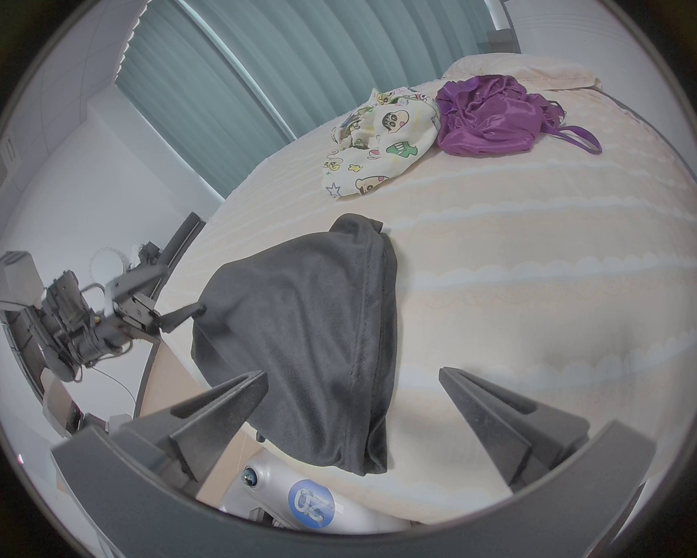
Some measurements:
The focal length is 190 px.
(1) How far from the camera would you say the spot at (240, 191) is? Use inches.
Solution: 39
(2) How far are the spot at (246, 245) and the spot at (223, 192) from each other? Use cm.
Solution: 260
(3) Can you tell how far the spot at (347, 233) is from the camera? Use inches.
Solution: 7
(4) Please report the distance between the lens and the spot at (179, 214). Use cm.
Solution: 181
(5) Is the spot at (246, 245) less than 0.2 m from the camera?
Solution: No.
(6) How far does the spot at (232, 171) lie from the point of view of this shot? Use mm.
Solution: 1876
